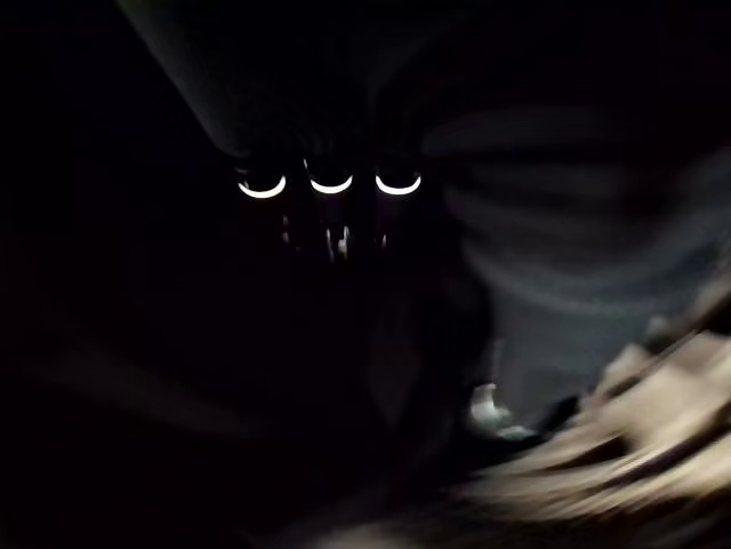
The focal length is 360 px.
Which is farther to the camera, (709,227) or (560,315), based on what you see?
(560,315)

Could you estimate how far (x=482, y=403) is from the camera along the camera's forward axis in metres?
0.103

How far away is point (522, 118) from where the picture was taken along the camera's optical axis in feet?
0.152

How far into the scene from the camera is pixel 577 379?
0.284 feet

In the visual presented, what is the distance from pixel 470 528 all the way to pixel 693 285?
0.083m

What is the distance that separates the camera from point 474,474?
105 mm

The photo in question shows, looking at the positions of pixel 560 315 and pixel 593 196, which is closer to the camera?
pixel 593 196

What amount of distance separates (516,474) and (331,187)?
9.6 cm

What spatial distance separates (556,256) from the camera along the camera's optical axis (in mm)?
62

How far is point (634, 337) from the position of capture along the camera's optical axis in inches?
2.75

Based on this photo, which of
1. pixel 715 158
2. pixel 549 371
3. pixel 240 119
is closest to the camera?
pixel 715 158

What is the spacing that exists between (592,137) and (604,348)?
0.049 m

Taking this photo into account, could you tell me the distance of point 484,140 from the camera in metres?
0.052

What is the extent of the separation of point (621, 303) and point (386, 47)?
2.28 inches

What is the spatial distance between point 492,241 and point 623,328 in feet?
0.101

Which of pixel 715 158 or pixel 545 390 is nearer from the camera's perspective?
pixel 715 158

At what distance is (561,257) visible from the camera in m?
0.062

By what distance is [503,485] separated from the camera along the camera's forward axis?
10.4 cm

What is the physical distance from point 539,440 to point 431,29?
10.6cm

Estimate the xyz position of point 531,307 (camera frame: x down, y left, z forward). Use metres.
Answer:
(0.002, -0.033, 0.076)

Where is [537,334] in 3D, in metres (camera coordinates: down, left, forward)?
(0.009, -0.037, 0.082)

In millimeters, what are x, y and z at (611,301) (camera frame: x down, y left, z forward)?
(1, -43, 66)

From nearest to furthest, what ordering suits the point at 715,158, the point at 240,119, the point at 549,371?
the point at 715,158
the point at 240,119
the point at 549,371
